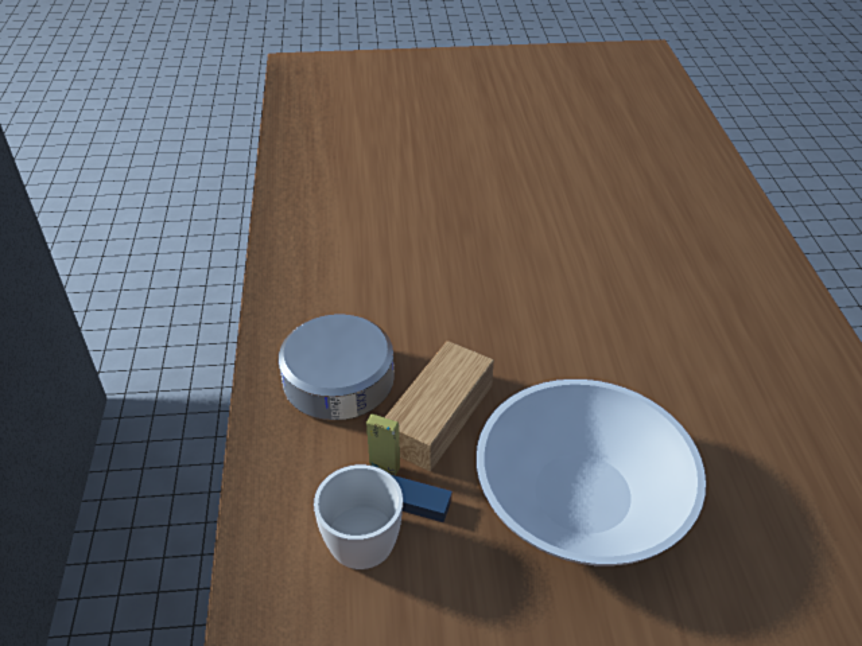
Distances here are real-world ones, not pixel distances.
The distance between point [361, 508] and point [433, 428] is 0.072 meters.
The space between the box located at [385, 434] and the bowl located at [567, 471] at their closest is 0.053 meters.
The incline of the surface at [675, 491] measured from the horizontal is 42°.
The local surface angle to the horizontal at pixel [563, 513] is 0°.
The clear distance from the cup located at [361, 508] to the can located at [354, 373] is 0.073 meters.
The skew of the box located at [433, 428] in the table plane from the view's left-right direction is 60°.
